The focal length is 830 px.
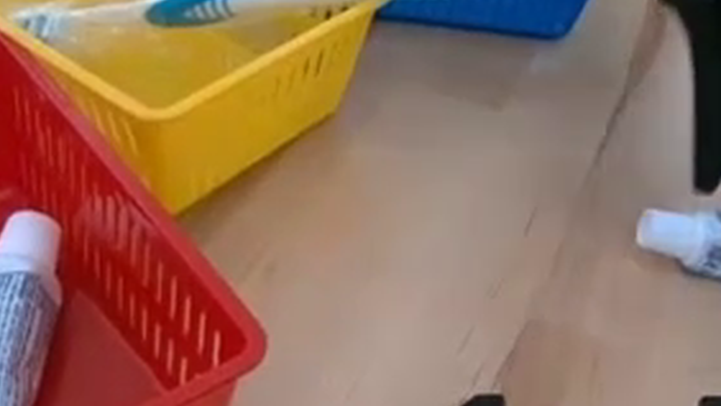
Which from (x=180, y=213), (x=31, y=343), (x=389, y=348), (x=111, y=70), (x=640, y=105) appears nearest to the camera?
(x=31, y=343)

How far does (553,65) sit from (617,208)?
95 mm

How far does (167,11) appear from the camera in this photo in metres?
0.325

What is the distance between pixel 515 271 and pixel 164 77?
0.515 feet

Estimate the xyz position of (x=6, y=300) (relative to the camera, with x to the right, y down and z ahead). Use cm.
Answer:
(-9.4, 2.7, 24.5)

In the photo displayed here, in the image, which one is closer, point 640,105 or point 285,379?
point 285,379

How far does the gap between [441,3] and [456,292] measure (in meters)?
0.159

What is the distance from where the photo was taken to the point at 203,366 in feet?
0.739

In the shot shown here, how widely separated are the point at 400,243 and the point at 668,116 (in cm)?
15.6

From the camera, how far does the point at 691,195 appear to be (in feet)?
1.097

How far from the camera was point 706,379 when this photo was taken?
26.8 centimetres

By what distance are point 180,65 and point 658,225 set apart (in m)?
0.195

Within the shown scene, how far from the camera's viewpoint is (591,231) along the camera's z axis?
31.5 cm

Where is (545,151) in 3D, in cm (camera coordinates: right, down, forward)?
(7.8, -2.2, 34.7)

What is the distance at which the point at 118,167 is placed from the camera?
0.236 m

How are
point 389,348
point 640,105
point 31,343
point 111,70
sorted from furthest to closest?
1. point 640,105
2. point 111,70
3. point 389,348
4. point 31,343

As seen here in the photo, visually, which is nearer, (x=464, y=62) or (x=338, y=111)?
(x=338, y=111)

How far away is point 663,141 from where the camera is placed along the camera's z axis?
36.0 centimetres

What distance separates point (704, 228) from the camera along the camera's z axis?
29.1cm

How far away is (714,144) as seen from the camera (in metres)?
0.311

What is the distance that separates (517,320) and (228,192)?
4.48 inches

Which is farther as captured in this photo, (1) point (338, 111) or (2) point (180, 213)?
(1) point (338, 111)

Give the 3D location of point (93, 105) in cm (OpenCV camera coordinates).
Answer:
(-7.4, -2.7, 26.2)
